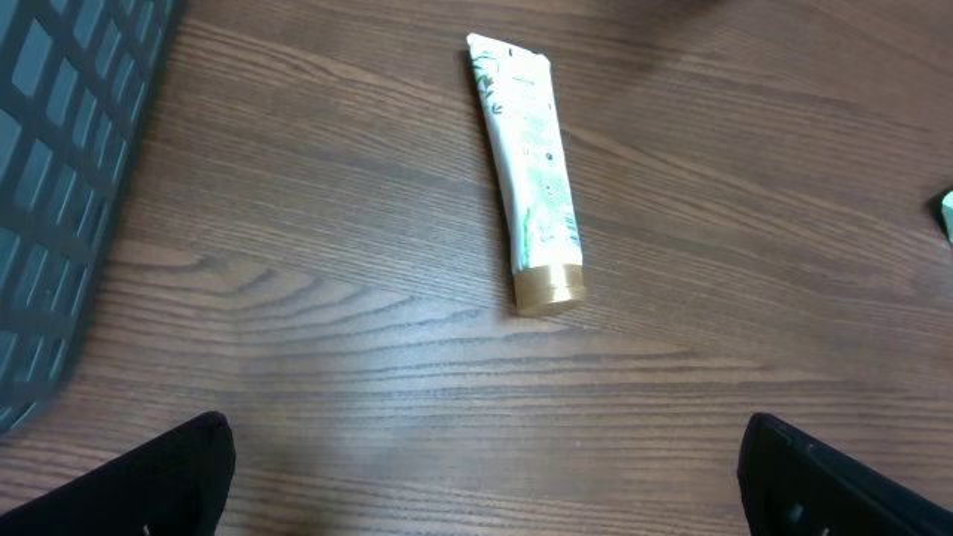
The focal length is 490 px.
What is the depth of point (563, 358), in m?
0.351
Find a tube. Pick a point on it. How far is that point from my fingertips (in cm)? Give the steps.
Where the fingertips would meet: at (474, 440), depth ≈ 9.5 cm
Tube: at (511, 69), depth ≈ 35.7 cm
Forward = object depth - fingertip depth = 35.7 - 9.5 = 26.2 cm
Right of the fingertips ≈ 2.5 cm
Down from the fingertips ≈ -18.2 cm
Total distance = √(forward² + right² + down²) = √(26.2² + 2.5² + (-18.2)²) = 32.0 cm
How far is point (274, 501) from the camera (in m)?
0.287
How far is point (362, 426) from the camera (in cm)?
30.8
